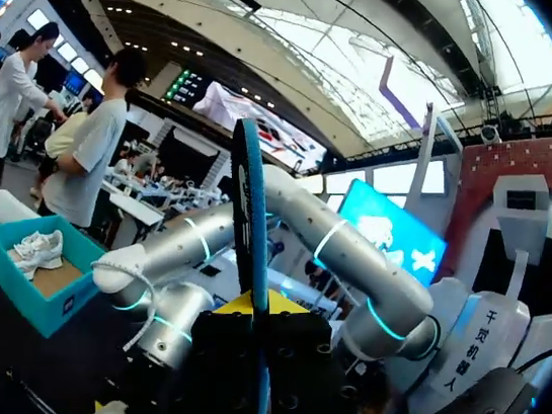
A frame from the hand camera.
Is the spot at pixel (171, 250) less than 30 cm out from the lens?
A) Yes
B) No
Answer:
B) No
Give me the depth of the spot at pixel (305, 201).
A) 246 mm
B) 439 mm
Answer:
B) 439 mm
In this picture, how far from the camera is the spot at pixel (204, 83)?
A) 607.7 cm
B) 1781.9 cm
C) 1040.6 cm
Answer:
A) 607.7 cm
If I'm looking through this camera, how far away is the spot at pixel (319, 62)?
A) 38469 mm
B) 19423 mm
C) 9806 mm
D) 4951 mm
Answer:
D) 4951 mm
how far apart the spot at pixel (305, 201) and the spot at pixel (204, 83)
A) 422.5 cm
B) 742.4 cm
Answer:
B) 742.4 cm
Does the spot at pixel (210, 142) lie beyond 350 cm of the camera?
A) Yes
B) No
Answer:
A) Yes
